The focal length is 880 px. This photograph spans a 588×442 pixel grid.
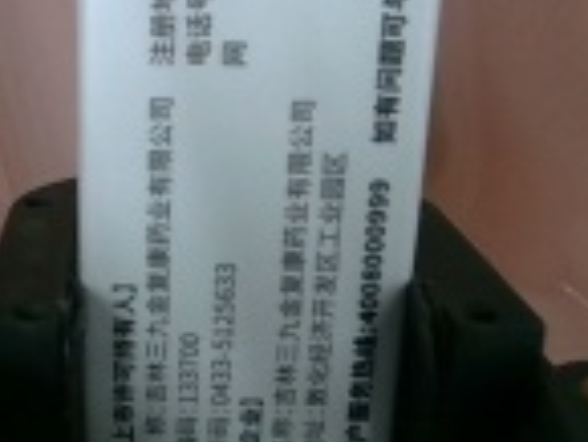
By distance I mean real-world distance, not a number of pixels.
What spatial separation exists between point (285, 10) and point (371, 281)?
1.03 inches

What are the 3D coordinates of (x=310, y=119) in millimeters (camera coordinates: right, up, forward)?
(1, 9, 79)

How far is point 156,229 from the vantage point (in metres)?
0.080

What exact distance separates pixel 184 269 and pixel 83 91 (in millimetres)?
19

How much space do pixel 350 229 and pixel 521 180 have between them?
6.96 inches

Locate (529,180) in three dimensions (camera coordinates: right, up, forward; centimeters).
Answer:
(6.1, 1.1, 24.7)

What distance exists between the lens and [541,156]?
0.240 m

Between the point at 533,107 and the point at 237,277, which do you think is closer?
the point at 237,277

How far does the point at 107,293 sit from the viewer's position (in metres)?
0.081

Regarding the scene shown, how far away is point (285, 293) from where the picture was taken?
8.3cm

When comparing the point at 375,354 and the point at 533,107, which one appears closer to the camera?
the point at 375,354

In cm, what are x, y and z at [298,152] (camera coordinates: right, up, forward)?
(0.0, 0.6, 7.9)

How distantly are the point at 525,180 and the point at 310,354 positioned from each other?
17.5cm

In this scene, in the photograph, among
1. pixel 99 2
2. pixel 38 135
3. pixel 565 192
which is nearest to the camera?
pixel 99 2

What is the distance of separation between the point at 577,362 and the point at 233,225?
31 mm

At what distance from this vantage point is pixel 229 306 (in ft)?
0.273

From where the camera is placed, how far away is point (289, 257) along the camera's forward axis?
82 millimetres

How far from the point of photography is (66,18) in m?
0.273

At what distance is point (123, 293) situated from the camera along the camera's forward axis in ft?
0.267

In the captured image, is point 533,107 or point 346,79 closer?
point 346,79

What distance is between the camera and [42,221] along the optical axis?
9.2 cm

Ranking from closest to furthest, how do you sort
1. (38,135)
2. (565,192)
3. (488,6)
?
(565,192) → (488,6) → (38,135)

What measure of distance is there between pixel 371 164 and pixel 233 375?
24 mm
